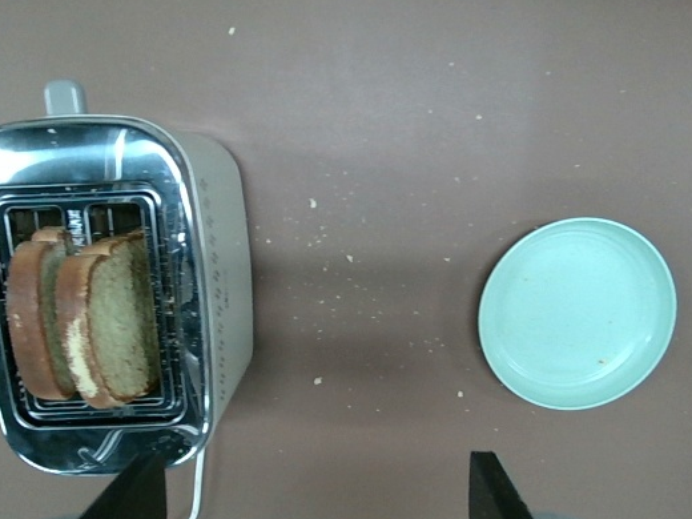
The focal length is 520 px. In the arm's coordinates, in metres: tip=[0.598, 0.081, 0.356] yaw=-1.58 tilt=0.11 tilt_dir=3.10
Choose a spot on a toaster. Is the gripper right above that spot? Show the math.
Toaster: at (100, 176)
Where the gripper would land: (342, 257)
Gap right in the image ~ -0.148 m
Gap up in the image ~ 0.088 m
Image right, in the arm's axes = (cos(yaw), sin(yaw)) = (cos(-1.58), sin(-1.58)) = (-0.009, -1.000)
Image up, in the arm's axes = (-sin(yaw), cos(yaw)) = (1.000, -0.009)
Move = gap right * image right + gap up * image up = -0.148 * (-0.009, -1.000) + 0.088 * (1.000, -0.009) = (0.089, 0.147) m
Goal = tip + move = (0.598, 0.081) + (0.089, 0.147) = (0.687, 0.228) m
Distance to move = sqrt(0.089**2 + 0.147**2) = 0.172 m
Lined up (within 0.02 m)? 0.172 >= 0.02, so no
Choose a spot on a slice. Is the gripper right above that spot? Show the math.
Slice: at (105, 314)
Where the gripper would land: (342, 257)
Gap right in the image ~ -0.141 m
Gap up in the image ~ 0.005 m (measured in the arm's xy plane; from this camera angle, the point appears below the landing spot)
Image right, in the arm's axes = (cos(yaw), sin(yaw)) = (cos(-1.58), sin(-1.58)) = (-0.009, -1.000)
Image up, in the arm's axes = (-sin(yaw), cos(yaw)) = (1.000, -0.009)
Move = gap right * image right + gap up * image up = -0.141 * (-0.009, -1.000) + 0.005 * (1.000, -0.009) = (0.006, 0.141) m
Goal = tip + move = (0.598, 0.081) + (0.006, 0.141) = (0.604, 0.222) m
Distance to move = sqrt(0.006**2 + 0.141**2) = 0.141 m
Lined up (within 0.02 m)? 0.141 >= 0.02, so no
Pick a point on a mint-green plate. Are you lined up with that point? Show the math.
Mint-green plate: at (576, 316)
Where the gripper would land: (342, 257)
Gap right in the image ~ 0.240 m
Gap up in the image ~ -0.066 m
Image right, in the arm's axes = (cos(yaw), sin(yaw)) = (cos(-1.58), sin(-1.58)) = (-0.009, -1.000)
Image up, in the arm's axes = (-sin(yaw), cos(yaw)) = (1.000, -0.009)
Move = gap right * image right + gap up * image up = 0.240 * (-0.009, -1.000) + (-0.066) * (1.000, -0.009) = (-0.068, -0.239) m
Goal = tip + move = (0.598, 0.081) + (-0.068, -0.239) = (0.530, -0.158) m
Distance to move = sqrt((-0.068)**2 + (-0.239)**2) = 0.248 m
Lined up (within 0.02 m)? 0.248 >= 0.02, so no
